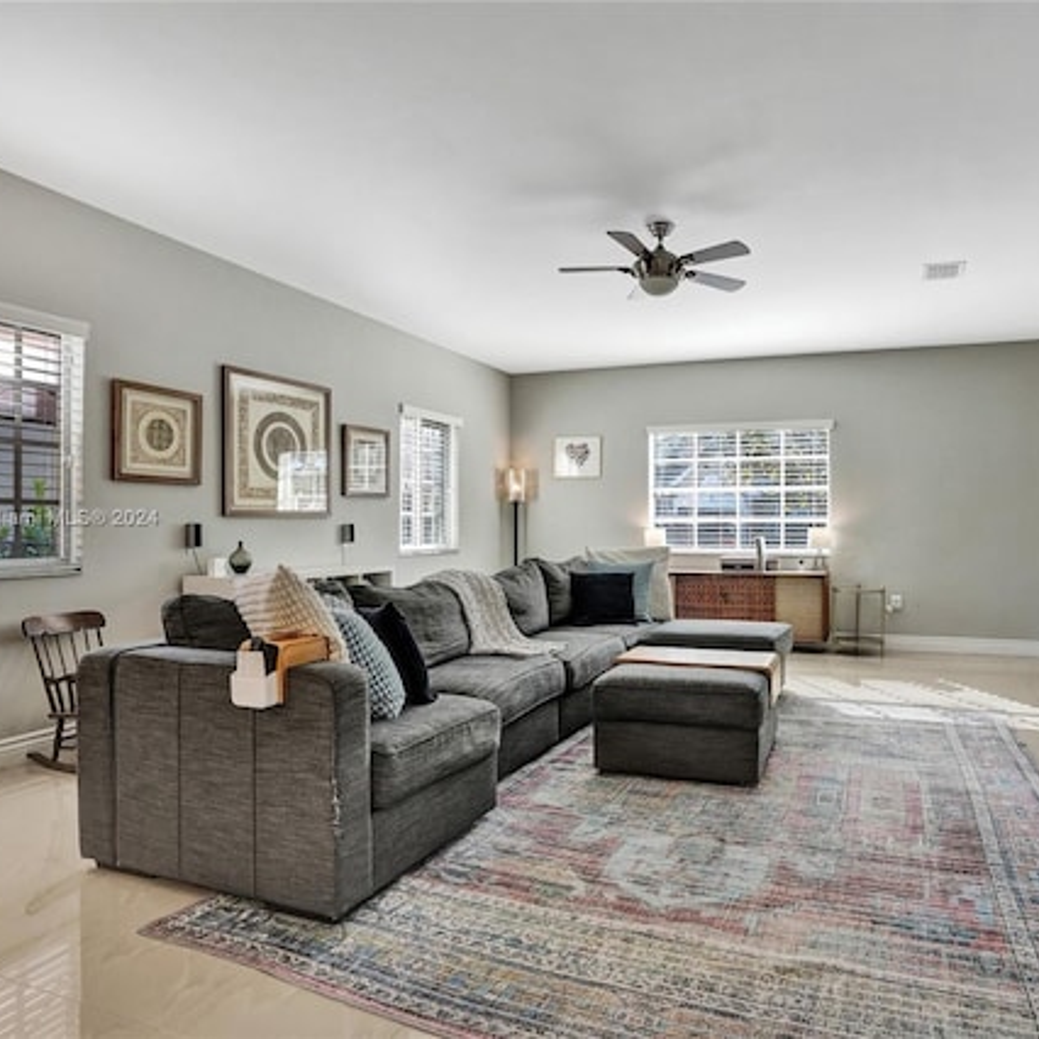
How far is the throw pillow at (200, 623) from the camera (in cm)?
255.1
